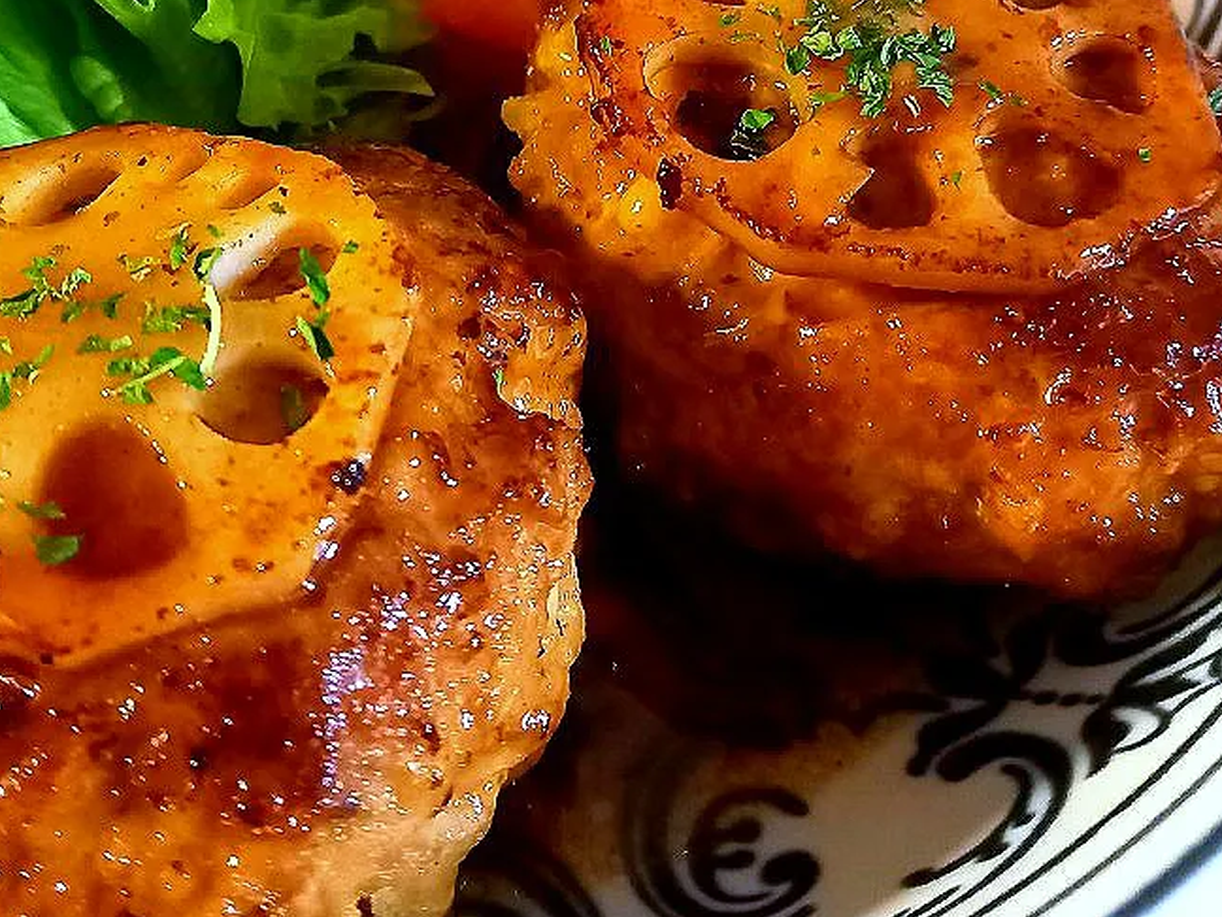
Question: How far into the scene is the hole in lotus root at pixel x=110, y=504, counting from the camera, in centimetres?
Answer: 20.7 centimetres

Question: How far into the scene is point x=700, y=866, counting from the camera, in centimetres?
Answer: 23.2 centimetres

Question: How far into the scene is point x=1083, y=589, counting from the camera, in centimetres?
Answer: 23.0 centimetres

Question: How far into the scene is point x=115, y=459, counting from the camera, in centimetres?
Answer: 20.8 centimetres

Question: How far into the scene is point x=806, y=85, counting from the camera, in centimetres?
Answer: 23.2 centimetres

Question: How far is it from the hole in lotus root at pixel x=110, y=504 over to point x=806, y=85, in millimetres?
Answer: 72 millimetres

